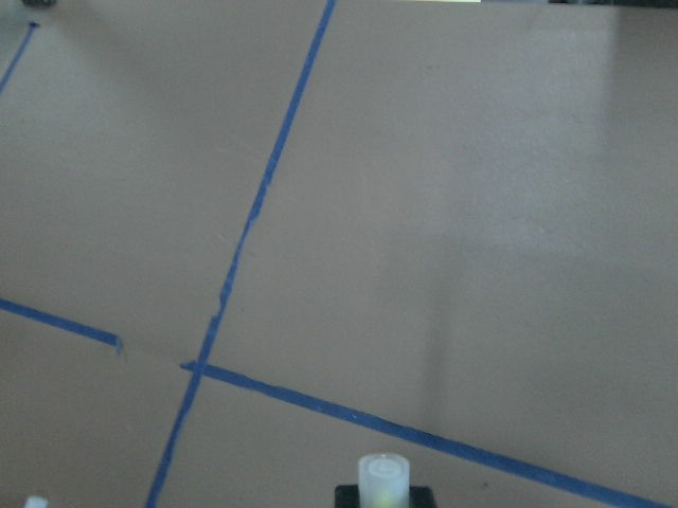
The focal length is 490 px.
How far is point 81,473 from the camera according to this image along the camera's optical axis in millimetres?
413

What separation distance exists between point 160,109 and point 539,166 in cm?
39.0

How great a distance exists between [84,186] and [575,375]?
19.59 inches

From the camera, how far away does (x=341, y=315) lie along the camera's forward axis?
15.91 inches

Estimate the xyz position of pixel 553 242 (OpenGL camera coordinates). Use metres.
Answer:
(0.166, 0.007, -0.383)

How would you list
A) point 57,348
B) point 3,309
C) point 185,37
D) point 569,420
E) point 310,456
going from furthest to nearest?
point 185,37 > point 3,309 > point 57,348 > point 310,456 > point 569,420

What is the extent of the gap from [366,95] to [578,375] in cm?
30.5

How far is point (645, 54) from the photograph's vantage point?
0.416 metres

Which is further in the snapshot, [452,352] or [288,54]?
[288,54]

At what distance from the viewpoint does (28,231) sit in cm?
51.8

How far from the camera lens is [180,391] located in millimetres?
417

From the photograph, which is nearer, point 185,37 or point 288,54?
point 288,54

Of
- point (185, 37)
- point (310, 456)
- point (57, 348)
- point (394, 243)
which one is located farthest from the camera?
point (185, 37)

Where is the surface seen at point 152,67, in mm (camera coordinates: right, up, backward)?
(-213, 210, -555)

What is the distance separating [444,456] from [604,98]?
319 millimetres

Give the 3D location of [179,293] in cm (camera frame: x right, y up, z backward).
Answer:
(-14.7, -3.8, -44.9)

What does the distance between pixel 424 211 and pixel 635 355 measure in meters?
0.188

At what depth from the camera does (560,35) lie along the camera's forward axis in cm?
44.2

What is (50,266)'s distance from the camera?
0.496 m

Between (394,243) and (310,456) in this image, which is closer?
(310,456)

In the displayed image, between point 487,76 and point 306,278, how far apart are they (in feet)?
0.808

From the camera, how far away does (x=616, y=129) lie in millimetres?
401

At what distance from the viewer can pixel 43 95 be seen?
22.98 inches
